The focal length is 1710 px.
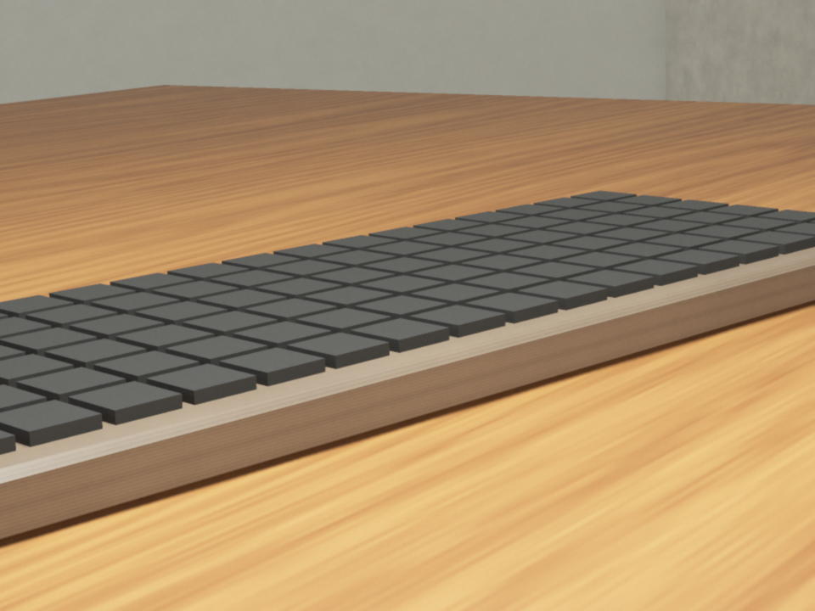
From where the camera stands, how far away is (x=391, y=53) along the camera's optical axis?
4.206 m

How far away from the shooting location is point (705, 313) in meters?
0.445

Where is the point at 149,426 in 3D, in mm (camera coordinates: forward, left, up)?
(328, 49, -23)

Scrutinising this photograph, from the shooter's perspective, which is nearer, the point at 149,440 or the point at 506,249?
the point at 149,440

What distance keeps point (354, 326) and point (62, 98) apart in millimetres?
912

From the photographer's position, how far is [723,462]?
1.119 ft

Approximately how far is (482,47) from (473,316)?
3959mm

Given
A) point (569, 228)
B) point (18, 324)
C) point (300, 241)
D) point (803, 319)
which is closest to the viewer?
point (18, 324)

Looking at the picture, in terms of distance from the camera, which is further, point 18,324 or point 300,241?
point 300,241

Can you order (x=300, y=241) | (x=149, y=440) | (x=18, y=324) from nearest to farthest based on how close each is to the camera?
(x=149, y=440) → (x=18, y=324) → (x=300, y=241)

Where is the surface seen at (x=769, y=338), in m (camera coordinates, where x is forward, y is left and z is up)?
(0.445, -0.094, -0.008)

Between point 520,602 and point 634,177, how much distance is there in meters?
0.499

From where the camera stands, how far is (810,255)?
482 mm

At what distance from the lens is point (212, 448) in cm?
33.4

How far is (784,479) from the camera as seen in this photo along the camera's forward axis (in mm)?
329

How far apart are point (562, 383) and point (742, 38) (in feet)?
12.921

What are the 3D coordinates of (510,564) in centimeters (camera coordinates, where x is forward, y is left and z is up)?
(28.9, -1.7, -4.4)

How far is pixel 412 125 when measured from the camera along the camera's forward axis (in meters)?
1.003

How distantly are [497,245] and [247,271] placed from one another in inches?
2.99

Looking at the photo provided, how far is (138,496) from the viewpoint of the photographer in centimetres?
32.3

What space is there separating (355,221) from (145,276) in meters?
0.200

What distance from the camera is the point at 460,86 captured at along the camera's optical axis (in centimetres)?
429.8
